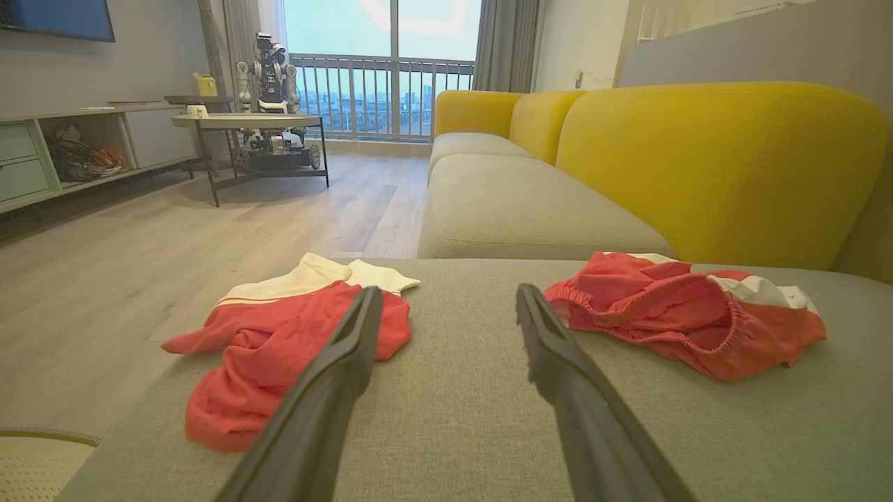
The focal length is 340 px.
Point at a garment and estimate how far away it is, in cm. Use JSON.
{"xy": [721, 321], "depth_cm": 30.3}
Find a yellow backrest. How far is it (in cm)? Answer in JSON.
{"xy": [739, 162], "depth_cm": 63.9}
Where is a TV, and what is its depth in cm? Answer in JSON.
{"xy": [85, 19], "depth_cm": 177.7}
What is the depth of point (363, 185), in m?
2.46
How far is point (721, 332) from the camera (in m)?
0.30
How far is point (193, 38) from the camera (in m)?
2.69
